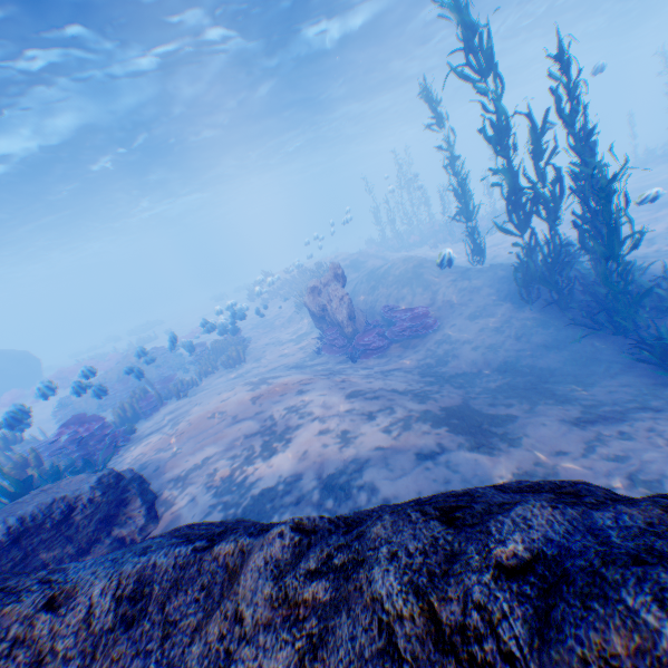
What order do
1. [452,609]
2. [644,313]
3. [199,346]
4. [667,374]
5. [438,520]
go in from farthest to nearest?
1. [199,346]
2. [644,313]
3. [667,374]
4. [438,520]
5. [452,609]

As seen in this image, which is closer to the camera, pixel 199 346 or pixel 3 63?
pixel 3 63

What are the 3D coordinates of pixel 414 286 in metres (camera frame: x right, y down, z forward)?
(2.97, -1.78, 13.11)

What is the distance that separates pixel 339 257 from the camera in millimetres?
23119

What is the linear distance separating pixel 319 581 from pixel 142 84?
2031cm

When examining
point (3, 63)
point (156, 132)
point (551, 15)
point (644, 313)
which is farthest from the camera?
point (551, 15)

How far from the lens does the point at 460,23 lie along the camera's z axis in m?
7.63

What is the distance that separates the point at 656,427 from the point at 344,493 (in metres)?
4.06

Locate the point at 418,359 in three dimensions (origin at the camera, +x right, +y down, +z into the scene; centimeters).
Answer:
(240, 71, 1011)

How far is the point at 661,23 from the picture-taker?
146 ft

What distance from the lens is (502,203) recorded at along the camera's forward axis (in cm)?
3636

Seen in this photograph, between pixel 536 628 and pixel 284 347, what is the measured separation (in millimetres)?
15577

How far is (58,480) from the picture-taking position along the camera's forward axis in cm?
499

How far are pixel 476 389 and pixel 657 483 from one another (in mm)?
3536

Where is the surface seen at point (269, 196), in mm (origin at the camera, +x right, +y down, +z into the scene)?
(-12851, -27362, 70293)

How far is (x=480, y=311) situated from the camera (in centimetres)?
1039

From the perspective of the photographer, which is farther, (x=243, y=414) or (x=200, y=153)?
(x=200, y=153)

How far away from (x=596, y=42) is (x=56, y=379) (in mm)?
64014

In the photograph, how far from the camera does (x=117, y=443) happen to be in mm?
8774

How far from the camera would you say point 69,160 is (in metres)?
20.3

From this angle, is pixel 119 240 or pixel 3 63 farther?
pixel 119 240

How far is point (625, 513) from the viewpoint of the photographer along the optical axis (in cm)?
111

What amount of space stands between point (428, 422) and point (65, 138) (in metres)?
22.4
